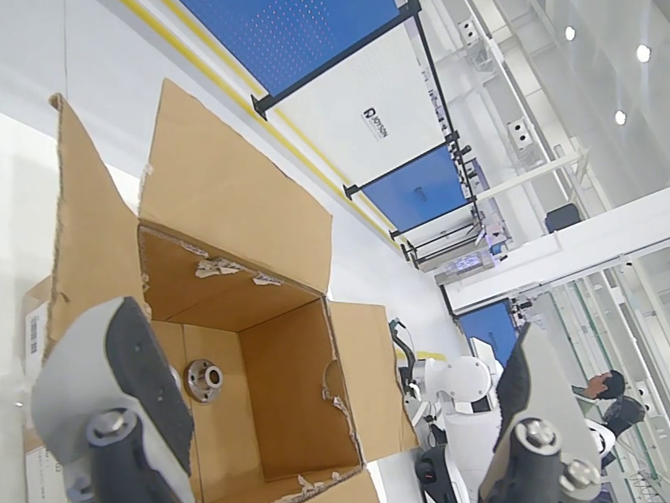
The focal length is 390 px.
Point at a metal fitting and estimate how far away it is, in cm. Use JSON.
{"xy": [203, 379], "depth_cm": 49.8}
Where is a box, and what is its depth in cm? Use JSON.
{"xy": [292, 398], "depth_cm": 54.6}
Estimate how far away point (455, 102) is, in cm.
644.3
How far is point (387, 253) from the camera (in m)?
4.49
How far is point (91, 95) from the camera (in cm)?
129.9
